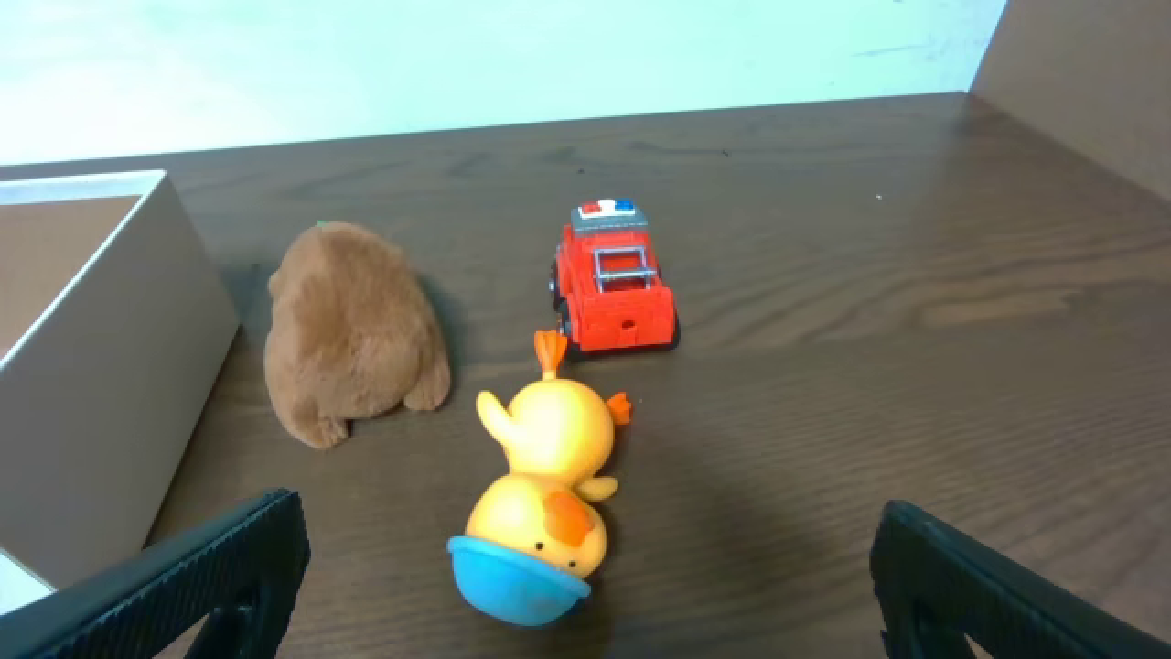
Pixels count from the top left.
- depth of the red toy truck @ column 613, row 290: 0.304 m
- required jaw opening for the brown plush @ column 352, row 354: 0.079 m
- the blue cap @ column 520, row 581 distance from the red toy truck @ column 613, row 290: 0.151 m
